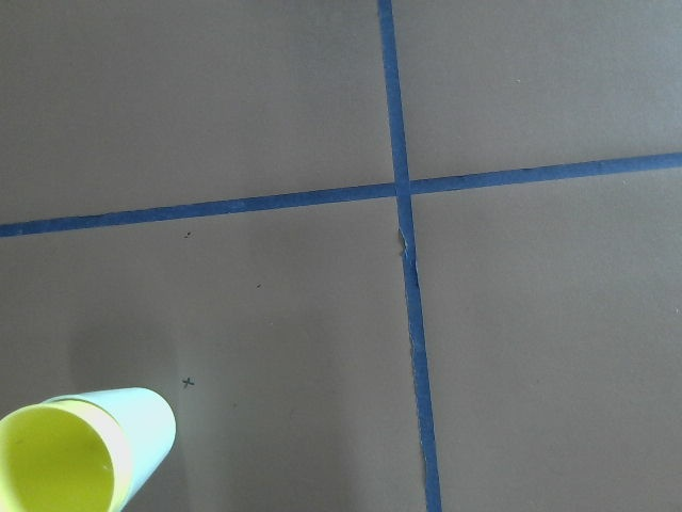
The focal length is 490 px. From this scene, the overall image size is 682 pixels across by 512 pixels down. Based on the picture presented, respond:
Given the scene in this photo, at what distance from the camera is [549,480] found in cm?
32.8

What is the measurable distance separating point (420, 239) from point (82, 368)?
259mm

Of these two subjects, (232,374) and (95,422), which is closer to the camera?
(95,422)

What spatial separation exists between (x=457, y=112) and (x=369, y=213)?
0.315ft

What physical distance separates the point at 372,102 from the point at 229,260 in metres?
0.153

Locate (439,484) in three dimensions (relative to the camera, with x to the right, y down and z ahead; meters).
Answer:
(0.066, 0.155, 0.332)

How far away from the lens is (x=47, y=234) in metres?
0.365

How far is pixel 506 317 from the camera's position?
0.338 meters

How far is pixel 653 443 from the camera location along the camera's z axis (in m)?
0.326

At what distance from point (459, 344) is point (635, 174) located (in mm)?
169

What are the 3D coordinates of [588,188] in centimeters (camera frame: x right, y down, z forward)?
(17.1, -4.6, 34.2)

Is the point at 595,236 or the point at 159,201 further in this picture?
the point at 159,201

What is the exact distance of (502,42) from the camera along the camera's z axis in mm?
353

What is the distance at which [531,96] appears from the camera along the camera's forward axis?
1.145 feet

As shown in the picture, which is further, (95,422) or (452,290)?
(452,290)

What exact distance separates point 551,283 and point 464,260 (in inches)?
2.40

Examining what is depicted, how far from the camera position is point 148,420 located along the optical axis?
0.304m

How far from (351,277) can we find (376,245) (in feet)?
0.095

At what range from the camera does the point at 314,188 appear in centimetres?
35.4

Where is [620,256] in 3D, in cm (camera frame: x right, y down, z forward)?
(19.0, 0.1, 33.7)

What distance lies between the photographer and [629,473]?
1.067 ft
